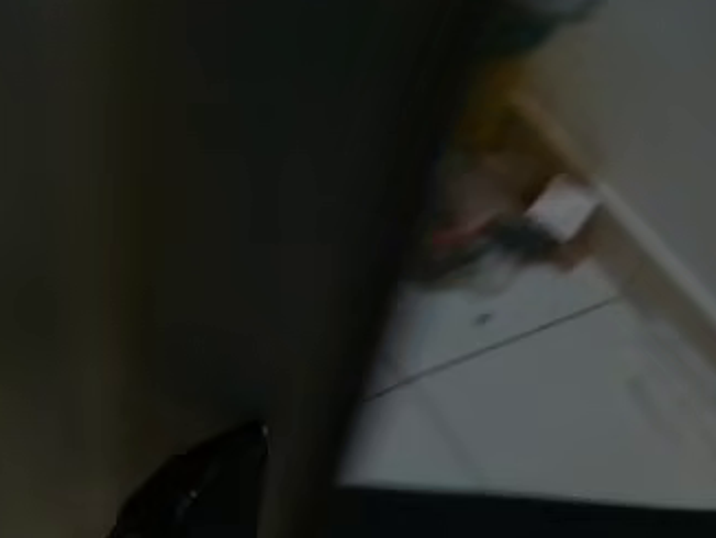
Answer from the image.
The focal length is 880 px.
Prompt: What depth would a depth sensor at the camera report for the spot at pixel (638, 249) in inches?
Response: 43.6 inches.

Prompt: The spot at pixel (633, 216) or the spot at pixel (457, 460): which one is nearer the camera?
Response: The spot at pixel (457, 460).

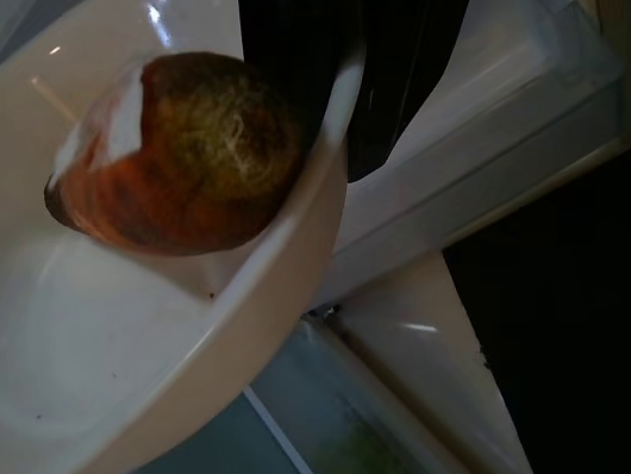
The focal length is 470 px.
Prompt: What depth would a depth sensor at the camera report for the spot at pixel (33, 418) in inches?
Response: 4.8 inches.

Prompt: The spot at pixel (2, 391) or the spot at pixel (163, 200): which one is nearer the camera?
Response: The spot at pixel (163, 200).

